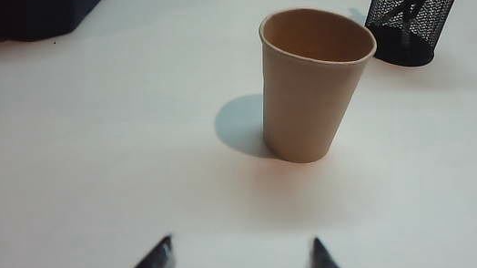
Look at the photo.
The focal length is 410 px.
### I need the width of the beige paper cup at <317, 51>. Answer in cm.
Roughly 6.2 cm

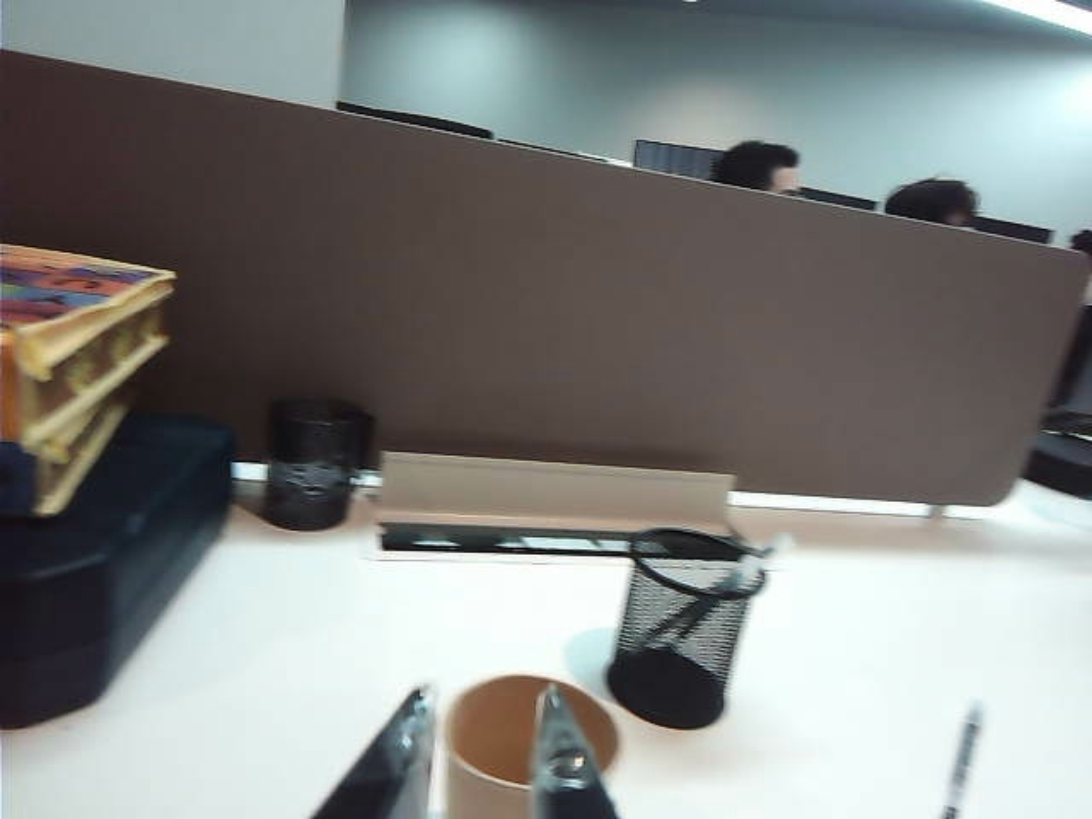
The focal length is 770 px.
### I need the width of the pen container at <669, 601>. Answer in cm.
Roughly 7.2 cm

